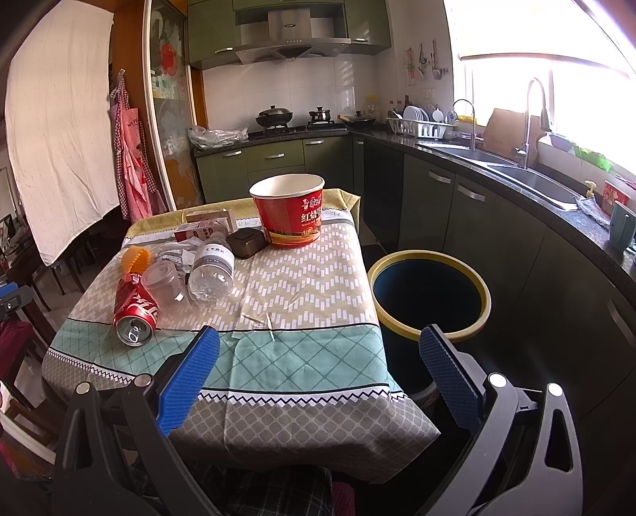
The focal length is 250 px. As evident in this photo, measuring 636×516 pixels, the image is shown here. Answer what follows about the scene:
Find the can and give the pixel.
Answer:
[135,314]

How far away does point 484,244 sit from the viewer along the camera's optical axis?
62.3cm

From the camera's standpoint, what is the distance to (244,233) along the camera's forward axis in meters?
0.441

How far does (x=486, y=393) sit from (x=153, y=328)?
0.349 meters

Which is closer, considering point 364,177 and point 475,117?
point 475,117

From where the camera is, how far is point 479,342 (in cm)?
68.3

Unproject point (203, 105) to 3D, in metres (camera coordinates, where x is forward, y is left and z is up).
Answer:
(1.822, 1.084, 1.508)

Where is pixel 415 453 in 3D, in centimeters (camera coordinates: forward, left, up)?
(17.8, -10.3, -19.7)

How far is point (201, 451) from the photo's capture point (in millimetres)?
164

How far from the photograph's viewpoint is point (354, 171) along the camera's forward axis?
6.174ft

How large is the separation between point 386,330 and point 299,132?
5.910 ft

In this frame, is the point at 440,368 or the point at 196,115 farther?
the point at 196,115

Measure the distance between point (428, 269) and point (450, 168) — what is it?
47.4 centimetres

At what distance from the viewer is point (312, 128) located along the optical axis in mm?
1826

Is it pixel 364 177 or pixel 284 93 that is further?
pixel 284 93

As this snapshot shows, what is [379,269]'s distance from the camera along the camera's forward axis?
44.5 centimetres

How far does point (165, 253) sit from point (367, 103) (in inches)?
95.91

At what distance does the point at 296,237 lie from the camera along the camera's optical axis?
16.50 inches

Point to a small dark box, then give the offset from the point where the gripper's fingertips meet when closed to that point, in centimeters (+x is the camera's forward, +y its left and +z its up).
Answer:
(247, 242), offset (28.5, 12.1, 7.0)
